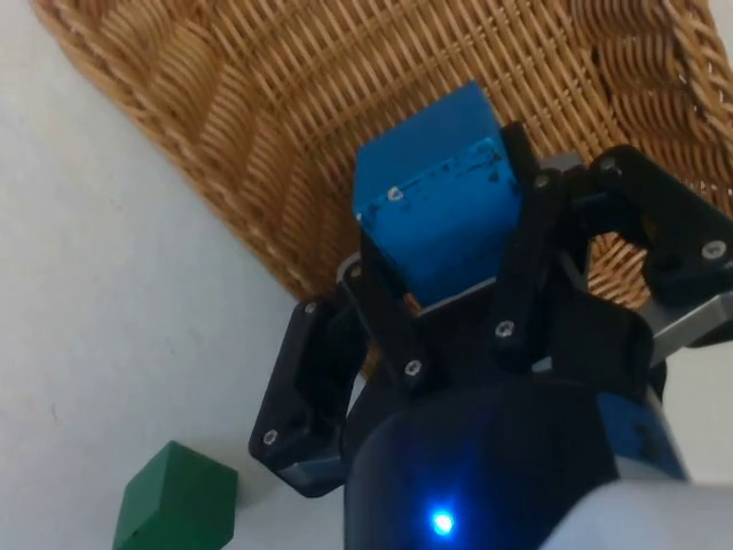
Question: Report the depth difference of the point at (333,87) with respect to the point at (105,65). Round it. Tell me briefly.
Answer: I'd say 6 cm.

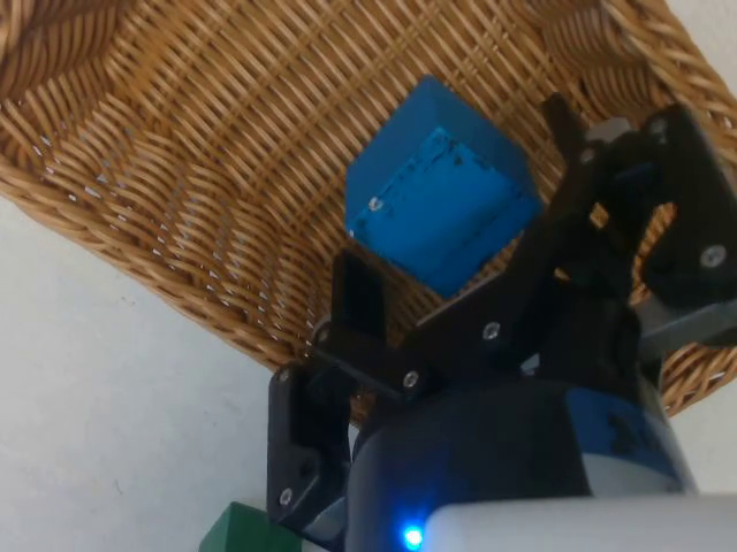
Question: Report the depth difference of the point at (230,473) with respect to the point at (227,140). Round it. Tell me briefly.
Answer: I'd say 14 cm.

